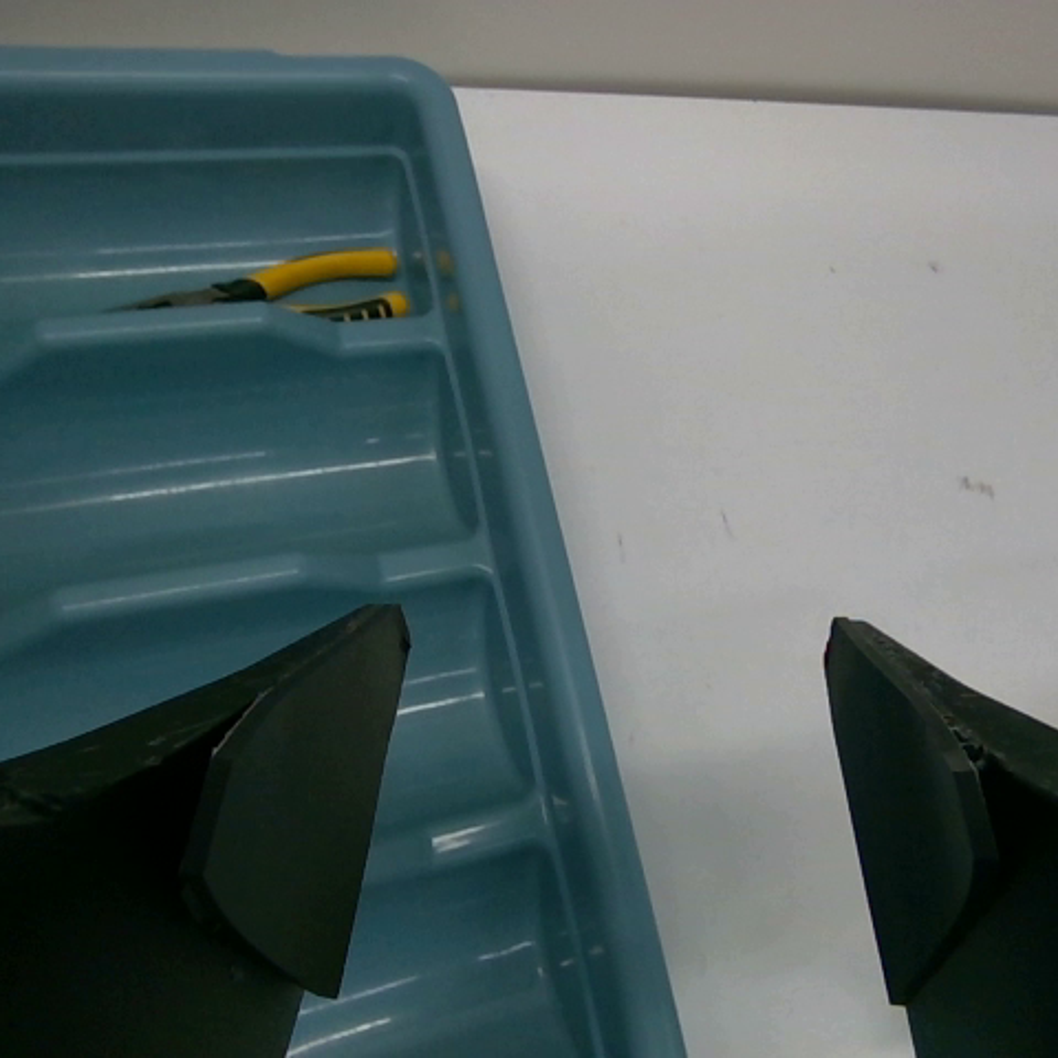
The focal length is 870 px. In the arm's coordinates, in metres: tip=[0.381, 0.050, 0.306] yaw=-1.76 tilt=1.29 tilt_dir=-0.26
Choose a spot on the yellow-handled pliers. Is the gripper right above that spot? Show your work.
Yellow-handled pliers: at (270, 285)
Spot straight below the gripper: (491, 796)
Gap right in the image ≈ -0.135 m
Gap up in the image ≈ 0.254 m
Image right, in the arm's axes = (cos(yaw), sin(yaw)) = (cos(-1.76), sin(-1.76)) = (-0.188, -0.982)
Image up, in the arm's axes = (-sin(yaw), cos(yaw)) = (0.982, -0.188)
Move = gap right × image right + gap up × image up = -0.135 × (-0.188, -0.982) + 0.254 × (0.982, -0.188) = (0.275, 0.085) m
Target = tip + move = (0.381, 0.050) + (0.275, 0.085) = (0.656, 0.135) m
Distance to move = √(0.275² + 0.085²) = 0.288 m
Lined up (within 0.02 m)? 0.288 ≥ 0.02, so no
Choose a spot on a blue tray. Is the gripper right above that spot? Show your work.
Blue tray: at (175, 486)
Spot straight below the gripper: (491, 796)
Gap right in the image ≈ -0.159 m
Gap up in the image ≈ 0.137 m
Image right, in the arm's axes = (cos(yaw), sin(yaw)) = (cos(-1.76), sin(-1.76)) = (-0.188, -0.982)
Image up, in the arm's axes = (-sin(yaw), cos(yaw)) = (0.982, -0.188)
Move = gap right × image right + gap up × image up = -0.159 × (-0.188, -0.982) + 0.137 × (0.982, -0.188) = (0.164, 0.130) m
Target = tip + move = (0.381, 0.050) + (0.164, 0.130) = (0.545, 0.180) m
Distance to move = √(0.164² + 0.130²) = 0.209 m
Lined up (within 0.02 m)? 0.209 ≥ 0.02, so no
